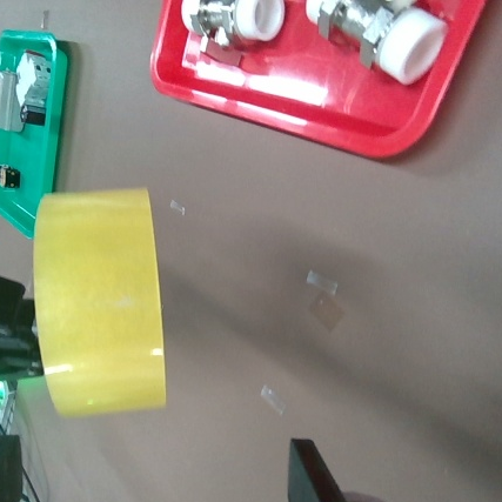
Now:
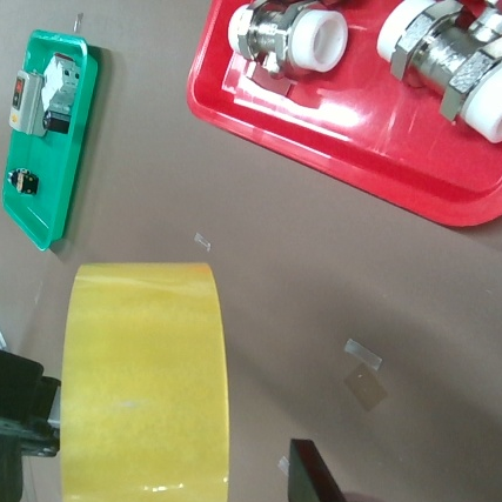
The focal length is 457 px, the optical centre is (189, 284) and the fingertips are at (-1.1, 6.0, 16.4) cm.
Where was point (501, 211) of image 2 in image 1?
[414, 139]
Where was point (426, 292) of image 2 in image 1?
[366, 220]
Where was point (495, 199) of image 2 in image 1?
[409, 130]
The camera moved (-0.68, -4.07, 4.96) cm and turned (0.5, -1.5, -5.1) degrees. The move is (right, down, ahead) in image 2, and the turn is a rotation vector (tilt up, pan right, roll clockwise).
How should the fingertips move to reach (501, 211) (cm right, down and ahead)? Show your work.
Same point in image 1: (414, 139)
Lens distortion: small
Corrected for the turn = (414, 139) rotated by (-0.5, 1.5, 5.1) degrees = (440, 163)
Disparity in x = 440 − 501 = -61 px
Pixels from centre = 440 − 189 = 251 px
Depth = (focal length × move right − pixels from centre × move ahead) / disparity = (457 × (-0.68) − 251 × 4.96) / (-61) = (-310.76 − 1244.96) / (-61) = -1555.72 / (-61) = 25.5 cm
Right of the camera ≈ 17.7 cm
Down from the camera ≈ -4.1 cm
From the fingertips = (right, down, depth) − fingertips = (17.7, -4.1, 25.5) − (-1.1, 6.0, 16.4) = (18.8, -10.1, 9.1) cm
Between the fingers? no
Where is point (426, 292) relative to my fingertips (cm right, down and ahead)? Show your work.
Same point in image 1: (366, 220)
Lens distortion: small
Corrected for the turn = (366, 220) rotated by (-0.5, 1.5, 5.1) degrees = (385, 240)
Disparity in y = 240 − 292 = -52 px
Pixels from centre = 240 − 284 = -44 px
Depth = (focal length × move down − pixels from centre × move ahead) / disparity = (457 × (-4.07) − (-44) × 4.96) / (-52) = (-1859.99 − (-218.24)) / (-52) = -1641.75 / (-52) = 31.6 cm
Right of the camera = (x − centre x) × depth / focal length = (426 − 189) × 31.6 / 457 = 16.4 cm
Down from the camera = (y − centre y) × depth / focal length = (292 − 284) × 31.6 / 457 = 0.6 cm
From the fingertips = (right, down, depth) − fingertips = (16.4, 0.6, 31.6) − (-1.1, 6.0, 16.4) = (17.5, -5.4, 15.2) cm
Between the fingers? no
